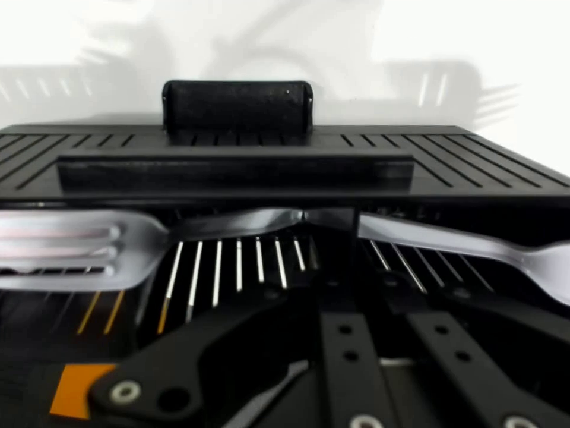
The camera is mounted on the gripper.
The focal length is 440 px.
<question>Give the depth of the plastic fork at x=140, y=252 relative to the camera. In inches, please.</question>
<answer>That's 6 inches.</answer>
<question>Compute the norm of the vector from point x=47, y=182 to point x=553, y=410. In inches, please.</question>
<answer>Close to 6 inches.</answer>
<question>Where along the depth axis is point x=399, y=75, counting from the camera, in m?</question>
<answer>It's about 0.24 metres away.</answer>
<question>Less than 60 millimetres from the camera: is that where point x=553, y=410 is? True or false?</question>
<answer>false</answer>
